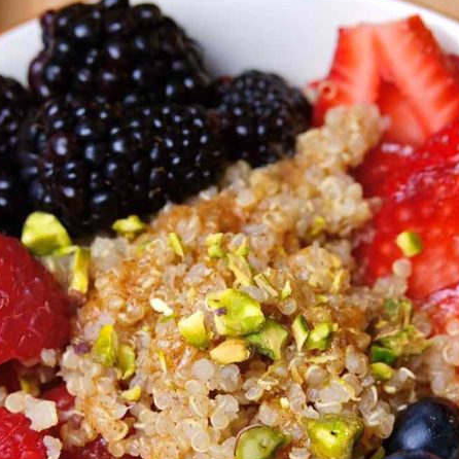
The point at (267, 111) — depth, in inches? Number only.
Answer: 9.5
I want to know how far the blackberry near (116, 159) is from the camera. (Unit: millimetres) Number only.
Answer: 231
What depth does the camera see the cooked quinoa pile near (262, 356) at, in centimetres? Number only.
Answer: 22.0
